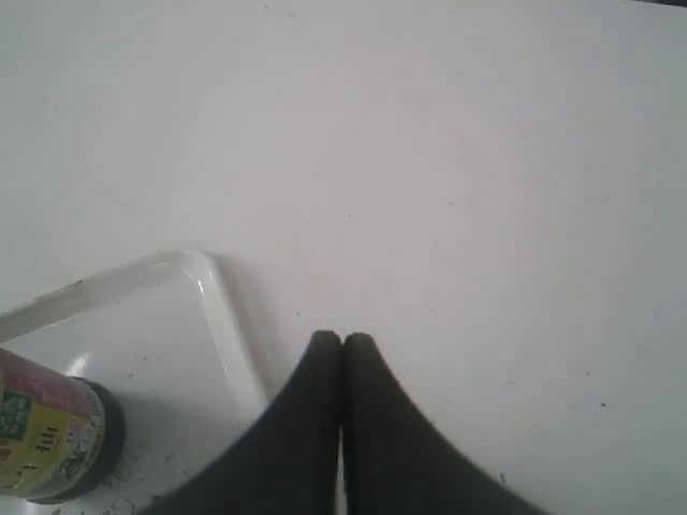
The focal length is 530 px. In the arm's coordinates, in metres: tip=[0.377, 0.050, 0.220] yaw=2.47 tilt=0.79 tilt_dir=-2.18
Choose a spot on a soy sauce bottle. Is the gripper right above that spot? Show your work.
Soy sauce bottle: pixel (48, 440)
Where the gripper would land: (356, 441)
Offset right in the image ≈ -0.131 m
Offset up in the image ≈ -0.006 m
Image right, in the arm's axes = (cos(yaw), sin(yaw)) = (cos(2.47), sin(2.47)) = (-0.783, 0.622)
Image up, in the arm's axes = (-sin(yaw), cos(yaw)) = (-0.622, -0.783)
Move = offset right * image right + offset up * image up = -0.131 * (-0.783, 0.622) + (-0.006) * (-0.622, -0.783) = (0.106, -0.077) m
Goal = tip + move = (0.377, 0.050) + (0.106, -0.077) = (0.483, -0.027) m
Distance to move = sqrt(0.106^2 + (-0.077)^2) = 0.131 m
Lined up (within 0.02 m)? 0.131 >= 0.02, so no
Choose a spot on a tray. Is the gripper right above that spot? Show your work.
Tray: pixel (220, 311)
Where the gripper would land: (356, 441)
Offset right in the image ≈ -0.087 m
Offset up in the image ≈ 0.078 m
Image right, in the arm's axes = (cos(yaw), sin(yaw)) = (cos(2.47), sin(2.47)) = (-0.783, 0.622)
Image up, in the arm's axes = (-sin(yaw), cos(yaw)) = (-0.622, -0.783)
Move = offset right * image right + offset up * image up = -0.087 * (-0.783, 0.622) + 0.078 * (-0.622, -0.783) = (0.020, -0.115) m
Goal = tip + move = (0.377, 0.050) + (0.020, -0.115) = (0.397, -0.065) m
Distance to move = sqrt(0.020^2 + (-0.115)^2) = 0.117 m
Lined up (within 0.02 m)? 0.117 >= 0.02, so no
